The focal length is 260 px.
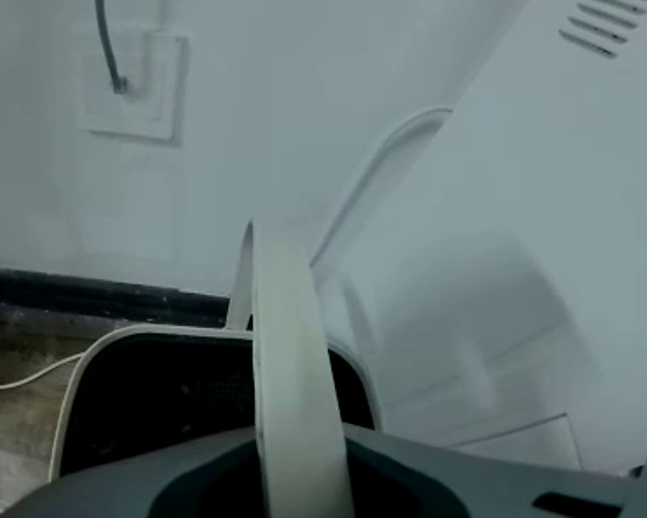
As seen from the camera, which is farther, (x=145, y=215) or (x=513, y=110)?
(x=145, y=215)

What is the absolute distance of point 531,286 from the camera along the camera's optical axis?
0.144 metres

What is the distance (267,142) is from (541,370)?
27.0 centimetres

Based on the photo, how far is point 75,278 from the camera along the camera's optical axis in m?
0.282

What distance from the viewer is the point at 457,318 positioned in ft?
0.614

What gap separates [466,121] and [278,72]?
0.155 metres

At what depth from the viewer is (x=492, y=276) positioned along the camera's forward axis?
169 millimetres

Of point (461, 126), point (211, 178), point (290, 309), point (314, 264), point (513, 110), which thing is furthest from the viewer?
point (314, 264)

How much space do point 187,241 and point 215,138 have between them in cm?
13.5

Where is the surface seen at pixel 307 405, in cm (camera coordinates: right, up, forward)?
(-0.5, -5.1, 8.2)

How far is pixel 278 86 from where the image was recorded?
198mm

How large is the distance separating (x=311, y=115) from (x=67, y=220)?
290mm

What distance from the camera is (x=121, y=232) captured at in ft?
0.857

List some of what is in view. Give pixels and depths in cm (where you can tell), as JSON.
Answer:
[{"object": "wall outlet", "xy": [138, 88], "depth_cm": 16.8}, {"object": "container", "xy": [180, 391]}, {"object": "handle", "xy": [295, 428], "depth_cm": 7.5}]

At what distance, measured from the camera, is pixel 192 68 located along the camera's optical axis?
171 mm

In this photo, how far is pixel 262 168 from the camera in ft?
0.824

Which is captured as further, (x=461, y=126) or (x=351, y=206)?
(x=351, y=206)

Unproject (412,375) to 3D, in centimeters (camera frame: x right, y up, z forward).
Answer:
(8.0, -10.1, 21.4)
